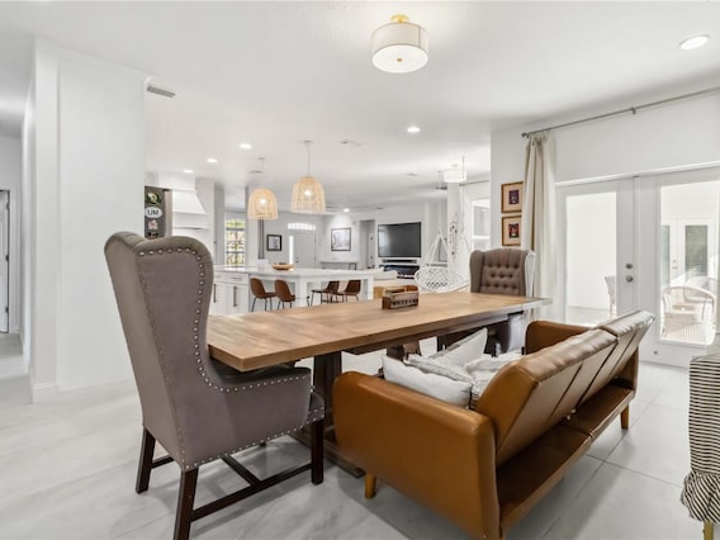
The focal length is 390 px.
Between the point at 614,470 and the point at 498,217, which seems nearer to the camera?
the point at 614,470

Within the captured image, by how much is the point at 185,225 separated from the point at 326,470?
641cm

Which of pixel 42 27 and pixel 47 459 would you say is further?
pixel 42 27

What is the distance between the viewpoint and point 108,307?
3175 millimetres

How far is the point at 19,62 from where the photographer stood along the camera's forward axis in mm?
3206

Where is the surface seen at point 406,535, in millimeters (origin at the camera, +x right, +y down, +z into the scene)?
(178, 1012, 1475)

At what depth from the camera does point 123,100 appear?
322 cm

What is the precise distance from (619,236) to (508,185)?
1340mm

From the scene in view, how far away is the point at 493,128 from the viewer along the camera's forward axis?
4623mm

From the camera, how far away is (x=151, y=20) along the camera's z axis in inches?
101

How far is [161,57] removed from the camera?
120 inches

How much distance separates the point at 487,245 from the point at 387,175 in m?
2.34

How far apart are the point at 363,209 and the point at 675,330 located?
9595 millimetres

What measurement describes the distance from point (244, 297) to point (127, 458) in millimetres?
4085

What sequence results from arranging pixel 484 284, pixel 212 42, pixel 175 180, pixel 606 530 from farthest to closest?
pixel 175 180, pixel 484 284, pixel 212 42, pixel 606 530

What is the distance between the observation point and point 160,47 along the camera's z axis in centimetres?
290

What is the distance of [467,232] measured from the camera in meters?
7.38

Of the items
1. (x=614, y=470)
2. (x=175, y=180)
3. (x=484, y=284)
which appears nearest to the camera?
(x=614, y=470)

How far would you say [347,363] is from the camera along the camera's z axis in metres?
3.95

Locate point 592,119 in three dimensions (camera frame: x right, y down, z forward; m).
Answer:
(2.40, -1.55, 3.89)

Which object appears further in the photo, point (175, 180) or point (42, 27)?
point (175, 180)

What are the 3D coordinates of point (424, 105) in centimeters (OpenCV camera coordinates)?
(66, -168, 393)

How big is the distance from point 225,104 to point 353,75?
1.46 m
